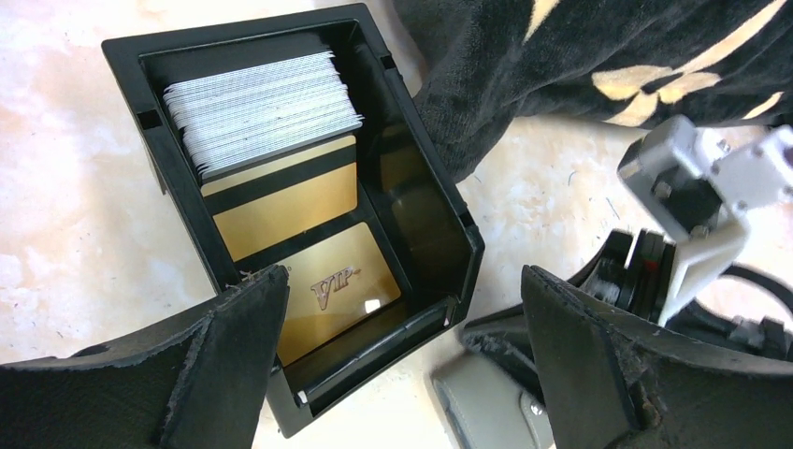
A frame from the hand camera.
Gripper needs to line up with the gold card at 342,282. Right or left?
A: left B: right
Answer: A
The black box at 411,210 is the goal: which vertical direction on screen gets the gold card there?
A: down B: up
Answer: B
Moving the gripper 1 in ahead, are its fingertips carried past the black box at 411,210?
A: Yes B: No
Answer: B
